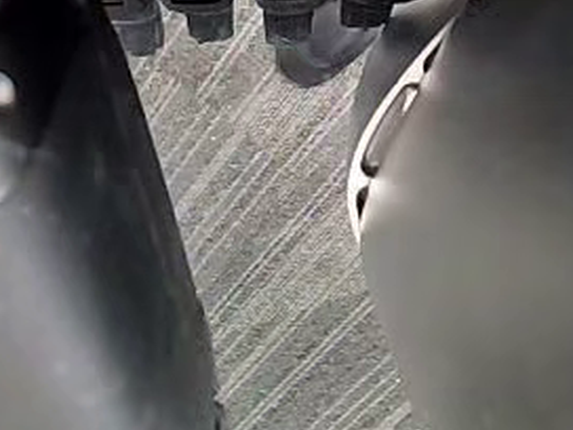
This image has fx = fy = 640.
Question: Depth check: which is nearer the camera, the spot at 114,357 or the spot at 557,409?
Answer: The spot at 114,357

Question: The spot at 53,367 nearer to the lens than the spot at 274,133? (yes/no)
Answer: Yes

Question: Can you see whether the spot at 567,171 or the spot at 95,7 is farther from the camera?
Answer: The spot at 567,171

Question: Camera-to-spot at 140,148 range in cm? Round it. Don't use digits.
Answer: Six centimetres

